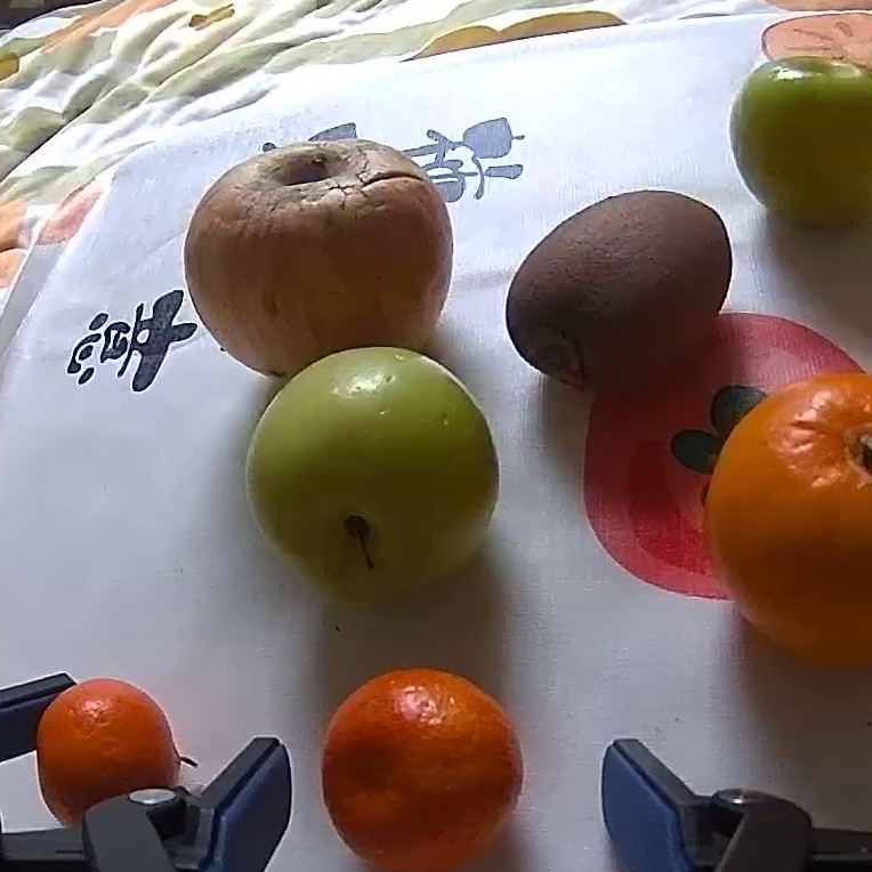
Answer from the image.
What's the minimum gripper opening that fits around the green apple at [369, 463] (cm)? 5.4 centimetres
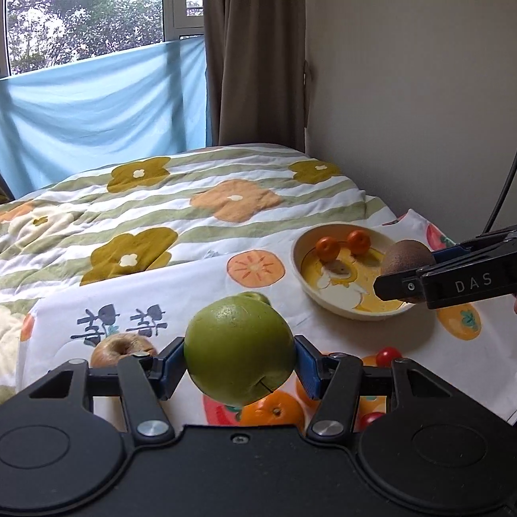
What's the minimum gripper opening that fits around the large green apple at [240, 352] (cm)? 4.8 centimetres
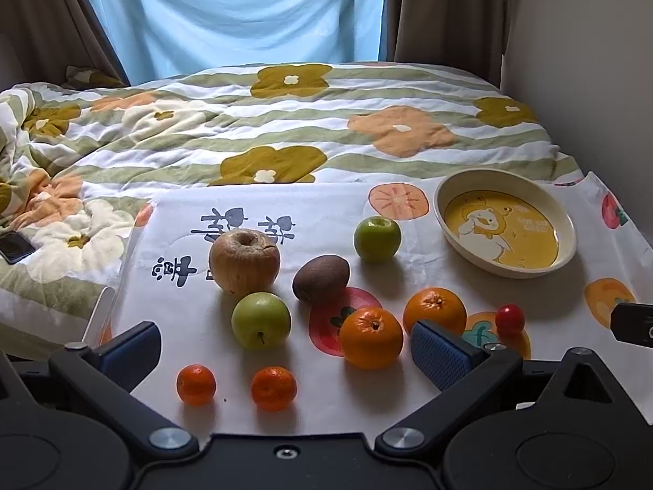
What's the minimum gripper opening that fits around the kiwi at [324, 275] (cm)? 4.4 centimetres
